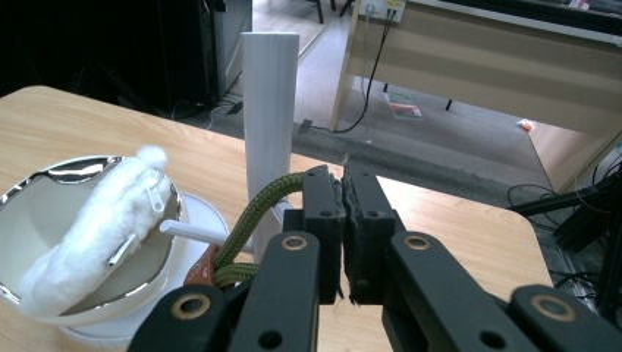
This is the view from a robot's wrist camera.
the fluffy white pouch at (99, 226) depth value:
7.4 inches
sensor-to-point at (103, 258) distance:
7.2 inches
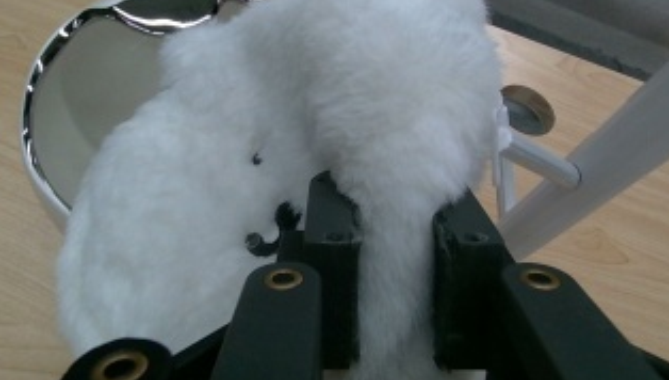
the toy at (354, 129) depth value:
3.7 inches
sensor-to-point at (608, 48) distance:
57.4 inches
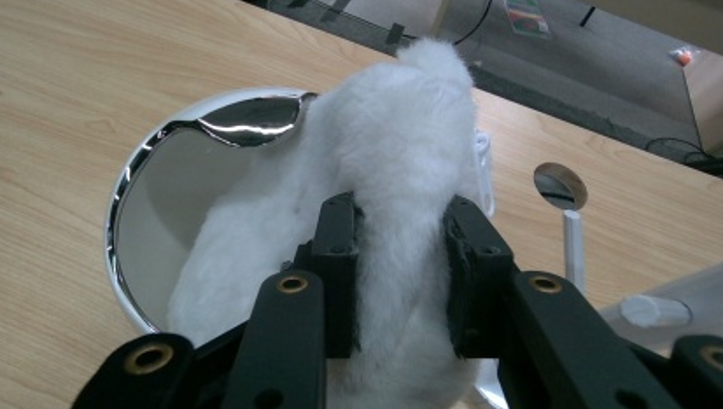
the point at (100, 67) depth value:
11.9 inches
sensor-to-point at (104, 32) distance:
12.7 inches
